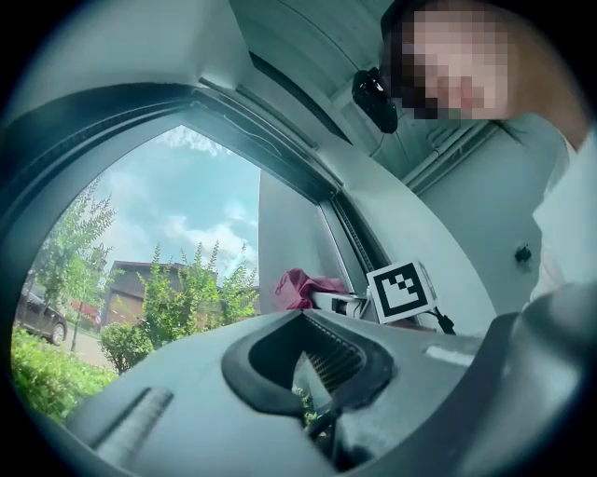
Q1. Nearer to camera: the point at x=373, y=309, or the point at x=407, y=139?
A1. the point at x=373, y=309

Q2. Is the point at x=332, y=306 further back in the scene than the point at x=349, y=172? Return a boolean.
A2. false

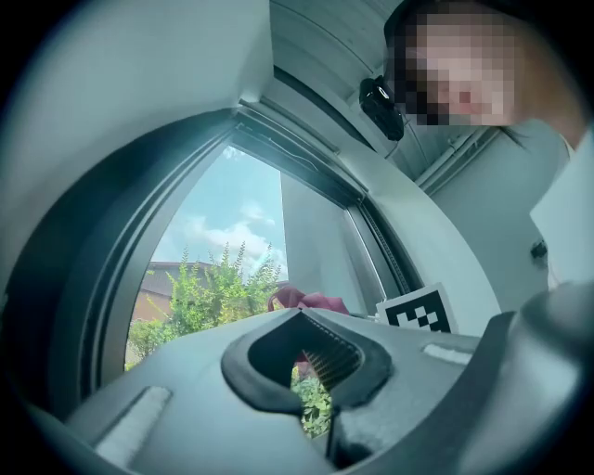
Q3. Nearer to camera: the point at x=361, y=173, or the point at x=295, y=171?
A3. the point at x=295, y=171

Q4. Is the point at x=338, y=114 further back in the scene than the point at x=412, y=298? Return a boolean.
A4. true

